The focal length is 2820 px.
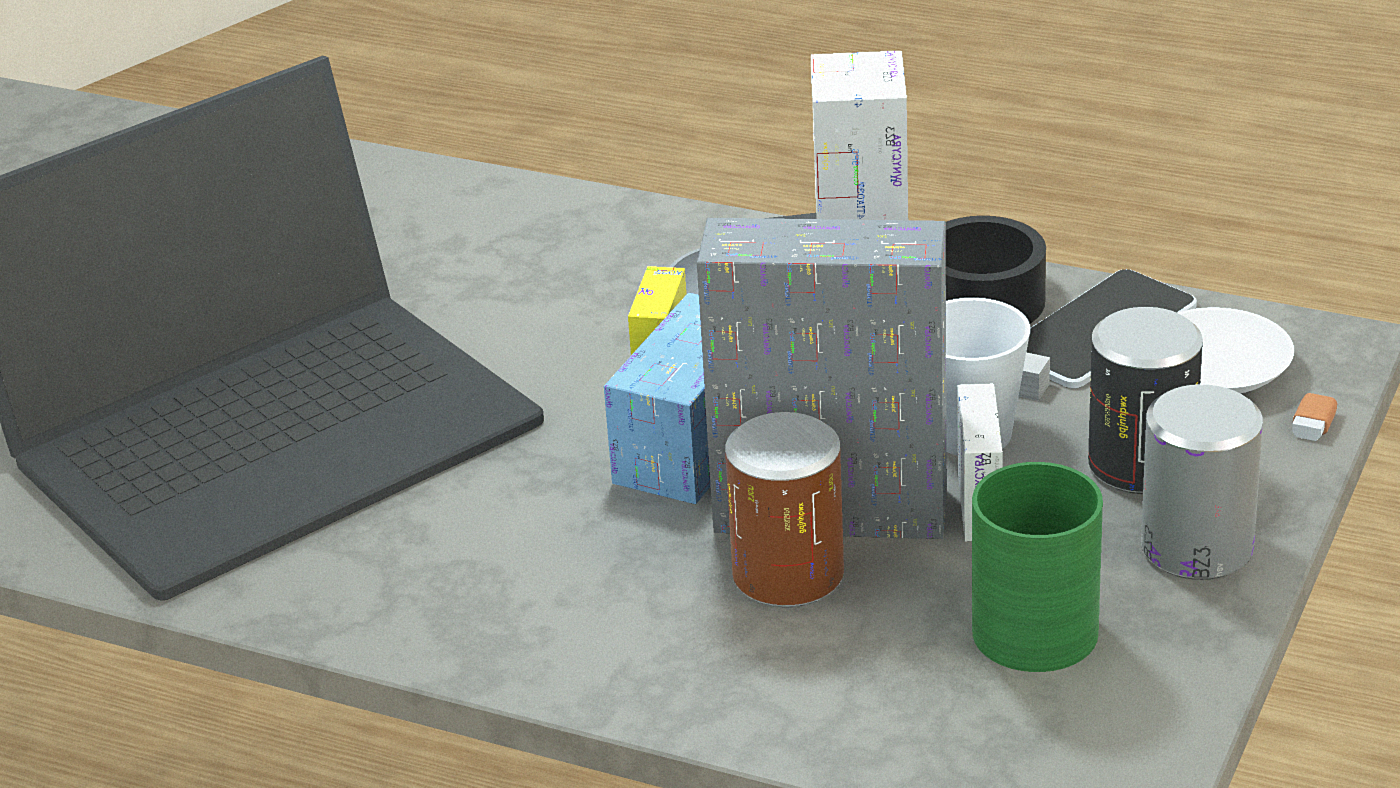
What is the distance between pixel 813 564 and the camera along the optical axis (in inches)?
72.03

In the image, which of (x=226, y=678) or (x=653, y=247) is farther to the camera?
(x=226, y=678)

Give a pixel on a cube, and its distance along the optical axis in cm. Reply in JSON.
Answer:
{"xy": [1035, 376], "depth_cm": 202.3}

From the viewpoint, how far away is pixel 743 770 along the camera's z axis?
1719 millimetres

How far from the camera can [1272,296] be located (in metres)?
3.859

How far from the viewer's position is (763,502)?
1800 millimetres

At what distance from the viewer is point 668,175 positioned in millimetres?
4228

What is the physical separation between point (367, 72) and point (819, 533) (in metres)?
2.877

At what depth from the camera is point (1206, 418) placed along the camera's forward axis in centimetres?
181.1

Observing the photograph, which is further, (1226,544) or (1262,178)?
(1262,178)

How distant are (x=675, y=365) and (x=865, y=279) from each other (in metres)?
0.201

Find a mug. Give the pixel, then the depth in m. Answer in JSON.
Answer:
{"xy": [1036, 574], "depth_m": 1.738}

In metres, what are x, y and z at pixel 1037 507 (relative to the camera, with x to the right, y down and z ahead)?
(0.216, 0.073, 1.805)

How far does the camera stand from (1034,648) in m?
1.771

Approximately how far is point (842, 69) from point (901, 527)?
0.342 meters

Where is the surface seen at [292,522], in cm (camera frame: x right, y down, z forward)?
(-28.0, 8.8, 193.7)

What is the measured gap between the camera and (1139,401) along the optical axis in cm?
188.6

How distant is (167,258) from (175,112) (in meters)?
0.107

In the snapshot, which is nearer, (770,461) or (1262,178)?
(770,461)
